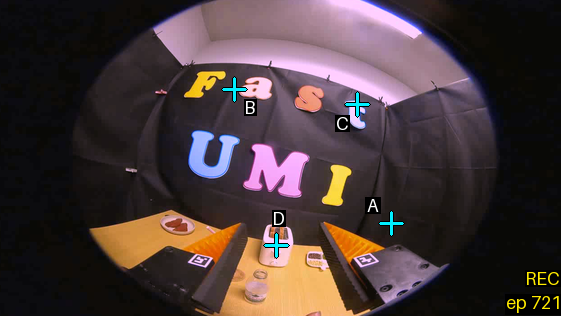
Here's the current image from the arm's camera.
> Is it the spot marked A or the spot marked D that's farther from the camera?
spot marked A
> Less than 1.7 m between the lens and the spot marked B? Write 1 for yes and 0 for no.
1
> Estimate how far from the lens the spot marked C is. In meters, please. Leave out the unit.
0.940
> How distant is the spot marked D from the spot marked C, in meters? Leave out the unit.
1.132
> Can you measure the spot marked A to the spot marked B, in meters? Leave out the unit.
1.505
